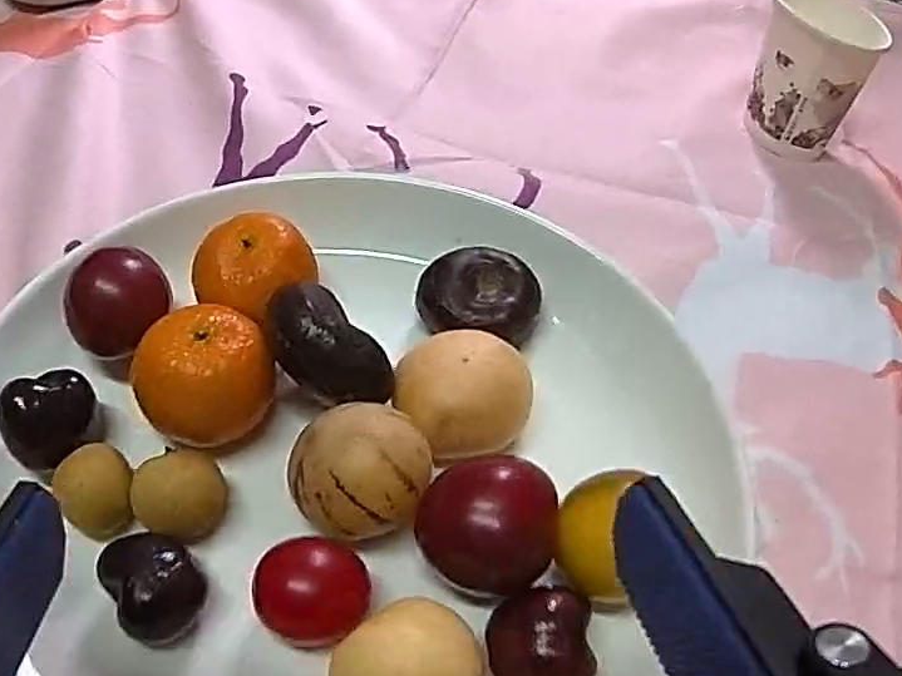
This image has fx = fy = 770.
Query: Suppose the red fruit @ column 307, row 587 moved straight down the image without any sideways drift. Would it end up in the left half of the frame?
Result: yes
Query: Rejecting the object shown higher in the frame, which of the red fruit @ column 307, row 587 or the tan round fruit @ column 356, row 473 would be chosen?
Result: the red fruit
